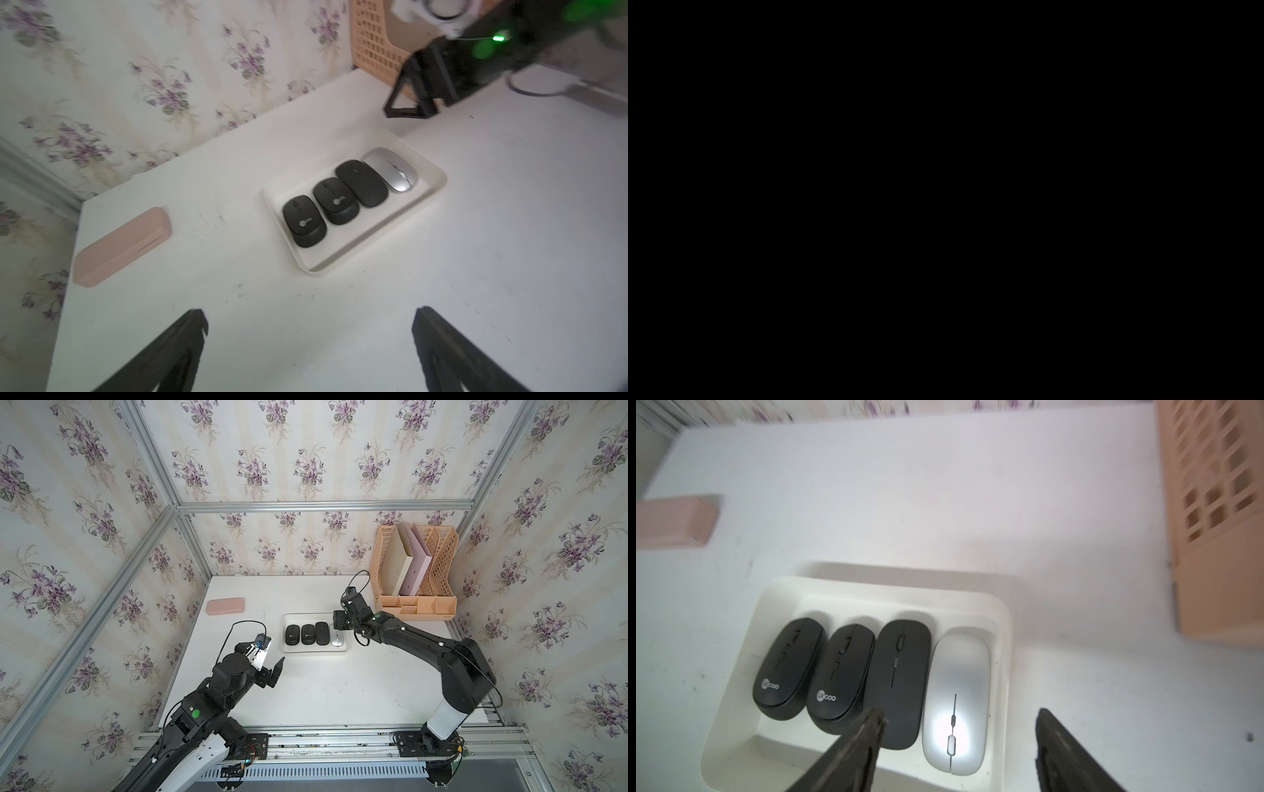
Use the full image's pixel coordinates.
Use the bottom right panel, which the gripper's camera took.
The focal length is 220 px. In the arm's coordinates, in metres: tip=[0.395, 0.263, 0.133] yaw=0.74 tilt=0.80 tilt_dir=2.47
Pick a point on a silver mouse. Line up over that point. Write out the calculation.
Silver mouse: at (956, 705)
Going straight down, the gripper lands at: (973, 696)
Gap right in the picture: about -0.015 m
Gap up in the picture: about -0.007 m
Picture right, in the arm's axes = (cos(yaw), sin(yaw)) = (cos(0.74), sin(0.74)) = (0.738, 0.674)
Picture up, in the arm's axes = (-sin(yaw), cos(yaw)) = (-0.674, 0.738)
Move = gap right * picture right + gap up * picture up = -0.015 * (0.738, 0.674) + (-0.007) * (-0.674, 0.738) = (-0.006, -0.015) m
Goal = tip + move = (0.395, 0.263) + (-0.006, -0.015) = (0.389, 0.248) m
Length of the move = sqrt((-0.006)^2 + (-0.015)^2) = 0.016 m
Lined up already (within 0.02 m)? 0.016 < 0.02, so yes
